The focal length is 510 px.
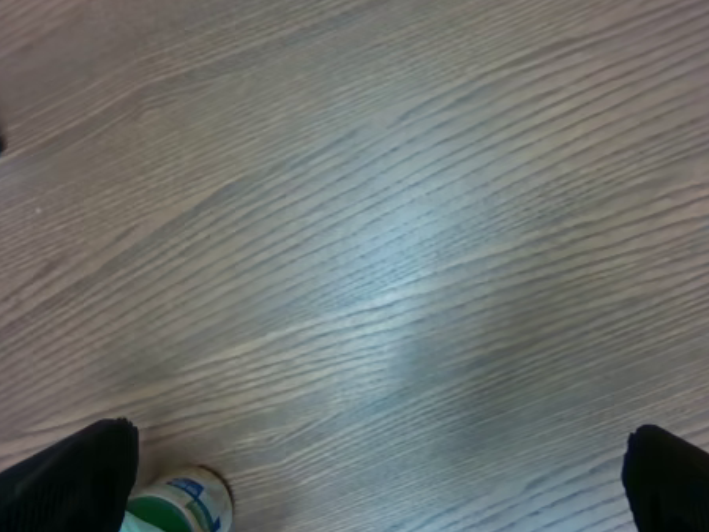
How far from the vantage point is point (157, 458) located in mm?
406

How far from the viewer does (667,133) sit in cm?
34.4

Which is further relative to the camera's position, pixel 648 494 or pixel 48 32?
pixel 48 32

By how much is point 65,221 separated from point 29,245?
3.7 centimetres

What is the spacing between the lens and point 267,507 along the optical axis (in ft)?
1.28

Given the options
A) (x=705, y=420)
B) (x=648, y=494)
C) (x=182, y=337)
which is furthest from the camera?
(x=182, y=337)

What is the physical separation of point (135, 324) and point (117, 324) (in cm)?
1.5

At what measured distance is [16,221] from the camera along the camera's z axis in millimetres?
432

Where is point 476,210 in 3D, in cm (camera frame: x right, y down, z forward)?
(8.9, -4.0, 36.6)

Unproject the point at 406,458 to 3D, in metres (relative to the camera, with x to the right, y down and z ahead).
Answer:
(0.039, 0.140, 0.372)

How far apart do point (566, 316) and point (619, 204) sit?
0.09m

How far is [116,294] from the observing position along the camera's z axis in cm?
41.5

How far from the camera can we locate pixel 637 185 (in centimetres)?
34.7

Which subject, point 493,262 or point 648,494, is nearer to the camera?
point 648,494

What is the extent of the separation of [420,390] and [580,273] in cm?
14.1

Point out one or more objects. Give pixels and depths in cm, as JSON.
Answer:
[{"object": "small green-and-white cup", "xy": [174, 513], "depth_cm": 33.1}]

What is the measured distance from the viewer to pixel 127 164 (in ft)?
1.36

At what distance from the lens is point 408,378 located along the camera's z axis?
0.37 meters
